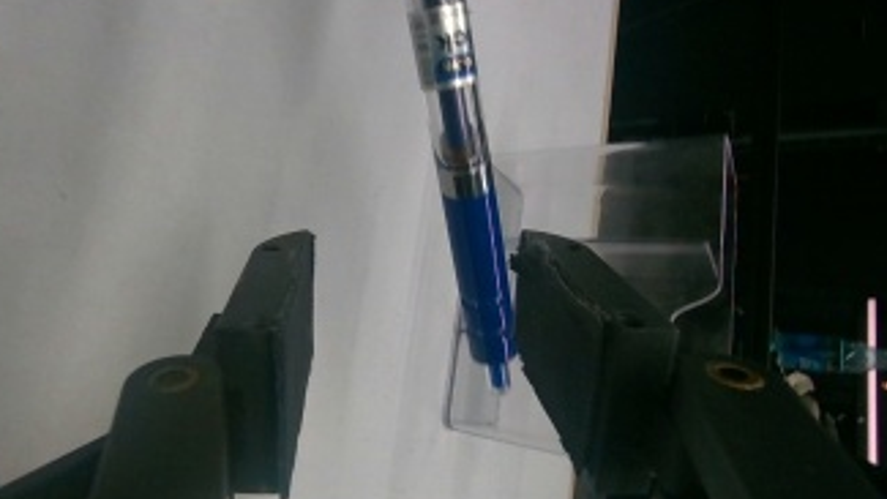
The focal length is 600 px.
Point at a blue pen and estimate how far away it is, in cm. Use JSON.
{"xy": [438, 9], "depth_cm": 11.1}
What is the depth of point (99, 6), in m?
0.13
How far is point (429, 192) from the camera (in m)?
0.24
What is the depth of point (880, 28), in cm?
117.2
